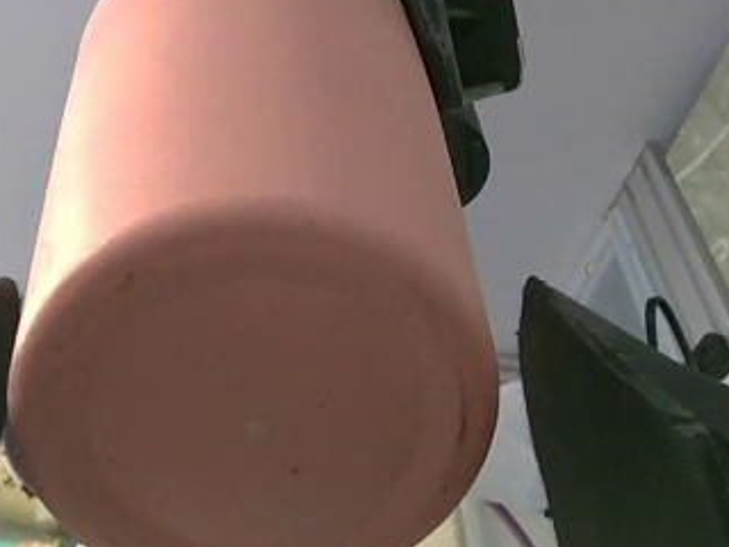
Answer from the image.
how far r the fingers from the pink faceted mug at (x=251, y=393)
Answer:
0.043 meters
